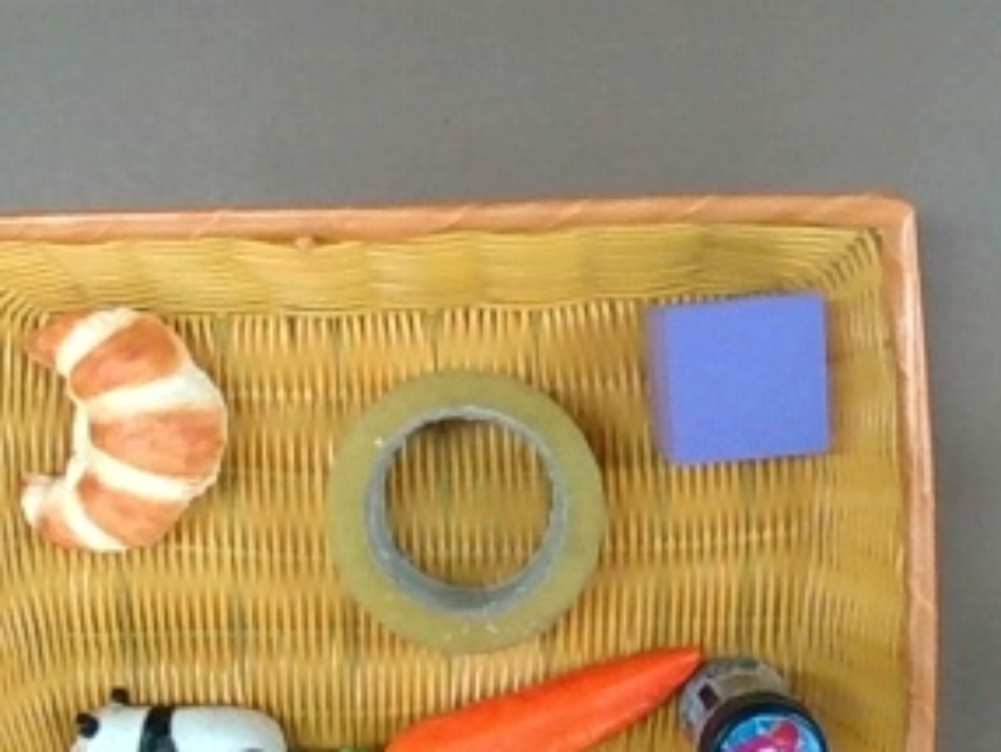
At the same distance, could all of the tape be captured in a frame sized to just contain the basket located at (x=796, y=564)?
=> yes
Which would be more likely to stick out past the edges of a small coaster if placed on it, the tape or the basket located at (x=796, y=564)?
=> the basket
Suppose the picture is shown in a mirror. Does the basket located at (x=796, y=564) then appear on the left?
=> yes
